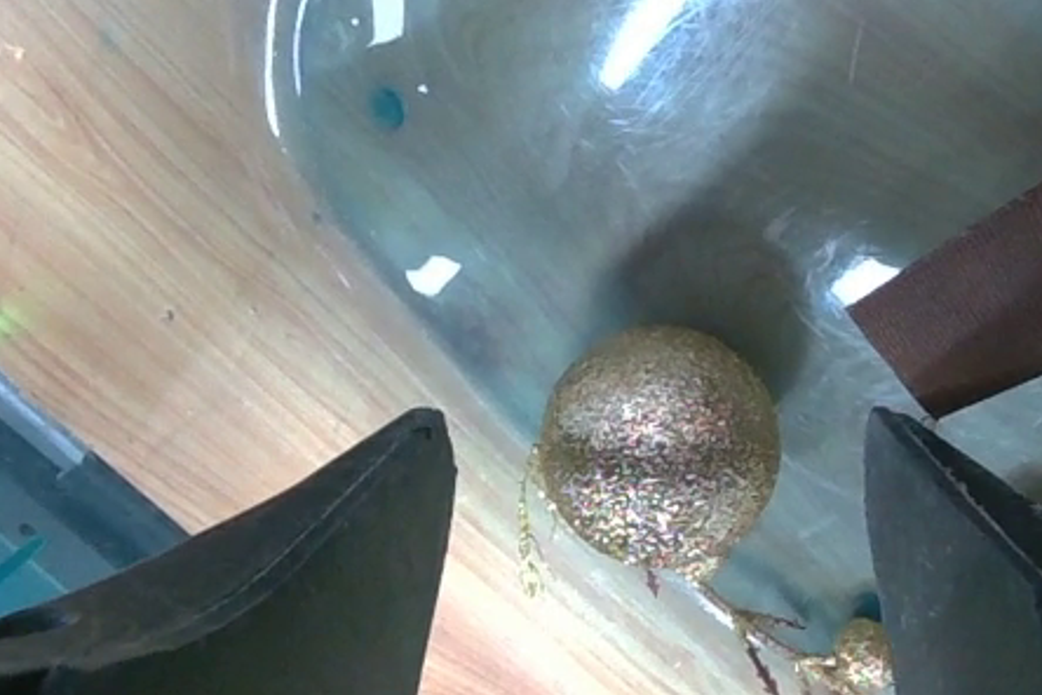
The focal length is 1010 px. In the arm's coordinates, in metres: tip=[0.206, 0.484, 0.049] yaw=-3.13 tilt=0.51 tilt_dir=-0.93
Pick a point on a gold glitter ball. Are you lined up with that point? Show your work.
Gold glitter ball: pixel (655, 461)
Going straight down, the gripper lands at: (618, 427)
Gap right in the picture ≈ 0.006 m
Gap up in the picture ≈ -0.004 m
Picture right, in the arm's axes = (cos(yaw), sin(yaw)) = (cos(-3.13), sin(-3.13)) = (-1.000, -0.012)
Picture up, in the arm's axes = (-sin(yaw), cos(yaw)) = (0.012, -1.000)
Move = gap right × picture right + gap up × picture up = 0.006 × (-1.000, -0.012) + (-0.004) × (0.012, -1.000) = (-0.006, 0.004) m
Target = tip + move = (0.206, 0.484) + (-0.006, 0.004) = (0.200, 0.488) m
Distance to move = √((-0.006)² + 0.004²) = 0.007 m
Lined up (within 0.02 m)? 0.007 < 0.02, so yes
